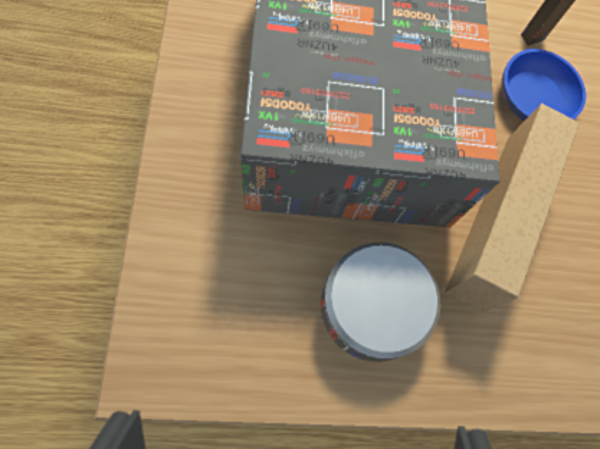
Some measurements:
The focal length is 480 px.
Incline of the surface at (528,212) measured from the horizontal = 0 degrees
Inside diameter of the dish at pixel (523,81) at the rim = 7.4 cm
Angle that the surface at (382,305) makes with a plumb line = 90 degrees
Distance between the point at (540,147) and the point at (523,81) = 12.2 cm
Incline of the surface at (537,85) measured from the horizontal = 0 degrees
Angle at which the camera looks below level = 69 degrees
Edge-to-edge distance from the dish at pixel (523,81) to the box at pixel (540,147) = 1.7 cm
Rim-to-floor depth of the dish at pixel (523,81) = 1.6 cm
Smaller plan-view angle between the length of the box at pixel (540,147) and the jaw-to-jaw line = 67 degrees
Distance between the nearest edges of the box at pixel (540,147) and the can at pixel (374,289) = 1.7 cm
